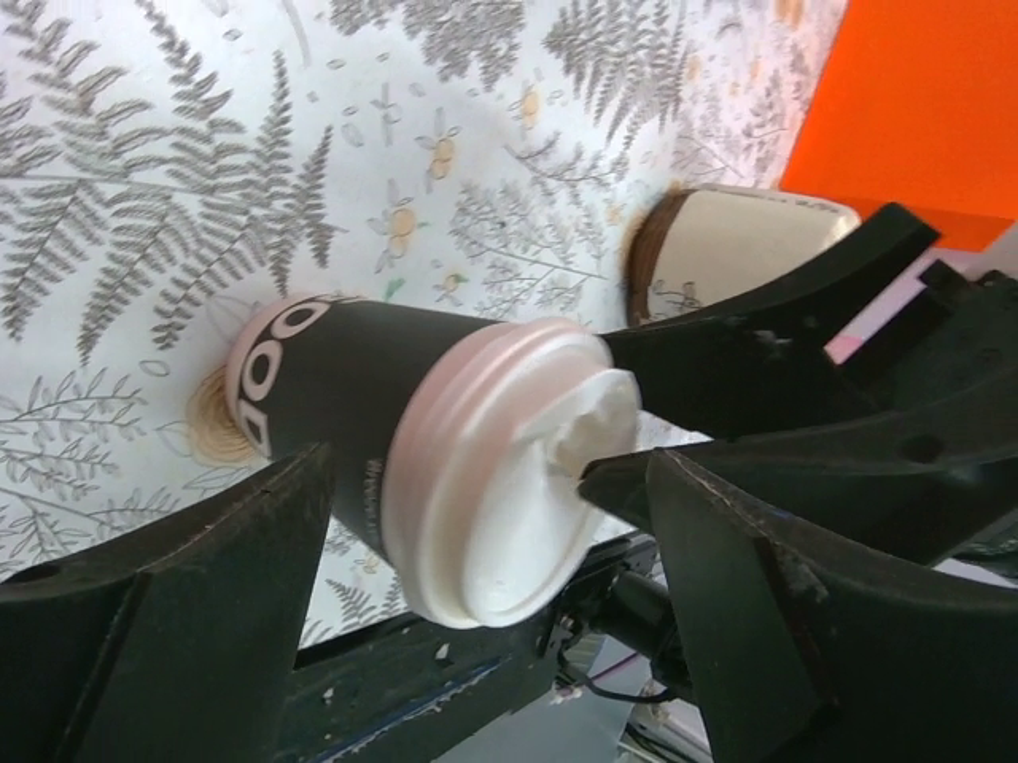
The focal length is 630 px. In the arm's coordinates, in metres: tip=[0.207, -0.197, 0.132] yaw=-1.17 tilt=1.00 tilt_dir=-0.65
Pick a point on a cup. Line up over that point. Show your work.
Cup: pixel (465, 422)
Going straight down, the gripper lands at: (490, 462)
Offset right in the image ≈ -0.010 m
Offset up in the image ≈ 0.016 m
Image right, in the arm's axes = (cos(yaw), sin(yaw)) = (cos(-1.17), sin(-1.17)) = (0.390, -0.921)
Image up, in the arm's axes = (-sin(yaw), cos(yaw)) = (0.921, 0.390)
Move = offset right · image right + offset up · image up = -0.010 · (0.390, -0.921) + 0.016 · (0.921, 0.390) = (0.011, 0.015) m
Target = tip + move = (0.207, -0.197) + (0.011, 0.015) = (0.218, -0.182) m
Length of the move = √(0.011² + 0.015²) = 0.019 m
Lined up already (within 0.02 m)? 0.019 < 0.02, so yes
